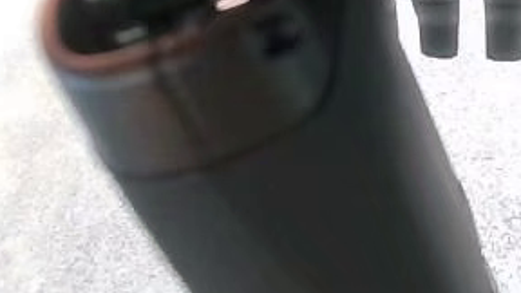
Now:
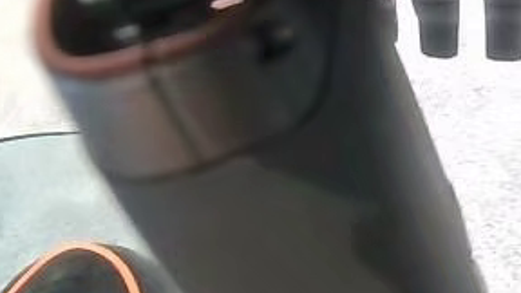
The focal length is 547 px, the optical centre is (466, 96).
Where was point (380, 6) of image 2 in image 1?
on the gripper
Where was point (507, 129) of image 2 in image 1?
out of view
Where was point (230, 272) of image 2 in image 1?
on the gripper
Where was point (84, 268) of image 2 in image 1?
out of view
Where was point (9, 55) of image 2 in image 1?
out of view
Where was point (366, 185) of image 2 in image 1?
on the gripper
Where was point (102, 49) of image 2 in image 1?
on the gripper
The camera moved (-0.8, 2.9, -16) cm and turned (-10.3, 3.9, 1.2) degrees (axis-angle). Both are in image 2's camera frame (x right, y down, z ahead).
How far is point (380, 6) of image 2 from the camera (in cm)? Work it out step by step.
Match in image 1: it moves with the camera, so can't triangulate
Depth by eye ~ 7.5 cm
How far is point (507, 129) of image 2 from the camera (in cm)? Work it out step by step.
Match in image 1: out of view, so can't triangulate
Depth by eye ~ 66.3 cm
